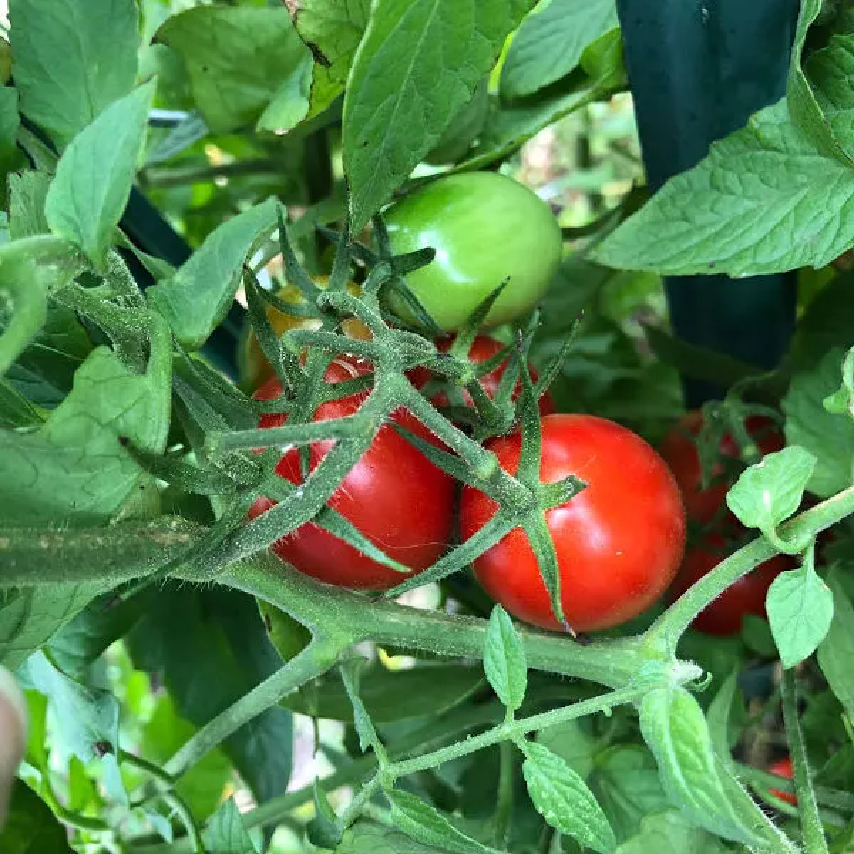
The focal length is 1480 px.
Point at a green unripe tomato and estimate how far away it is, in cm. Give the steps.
Pixel: (477, 245)
Edge pixels: (387, 227), (558, 262)
Size in the image = √((558 − 387)² + (262 − 227)²) = 175 px
Real size ≈ 2.9 cm
Depth = focal length × real size / size in the image = 1480 × 2.9 / 175 = 24.5 cm
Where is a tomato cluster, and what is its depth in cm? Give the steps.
Pixel: (420, 494)
Edge pixels: (403, 204), (557, 626)
Size in the image = √((557 − 403)² + (626 − 204)²) = 449 px
Real size ≈ 7.2 cm
Depth = focal length × real size / size in the image = 1480 × 7.2 / 449 = 23.7 cm
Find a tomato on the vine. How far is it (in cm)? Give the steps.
Pixel: (369, 500)
Edge pixels: (326, 372), (400, 580)
Size in the image = √((400 − 326)² + (580 − 372)²) = 221 px
Real size ≈ 3.5 cm
Depth = focal length × real size / size in the image = 1480 × 3.5 / 221 = 23.4 cm
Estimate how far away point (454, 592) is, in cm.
29.8
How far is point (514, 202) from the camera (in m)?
0.25
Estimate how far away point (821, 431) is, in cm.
26.1
